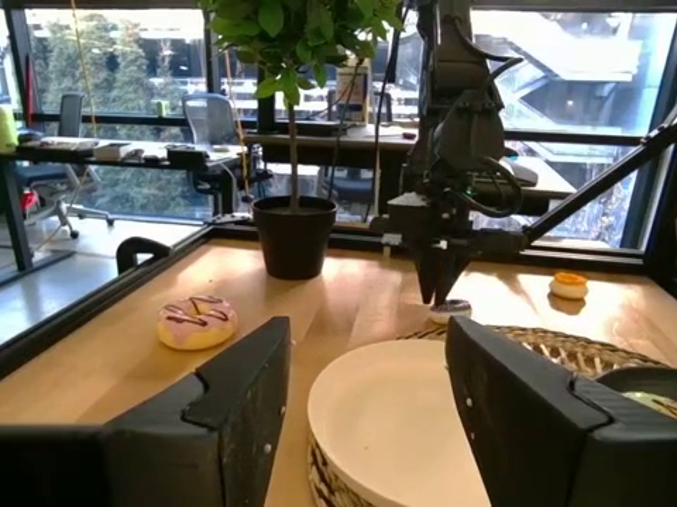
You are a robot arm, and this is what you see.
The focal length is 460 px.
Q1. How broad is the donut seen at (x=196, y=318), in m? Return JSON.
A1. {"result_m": 0.074}

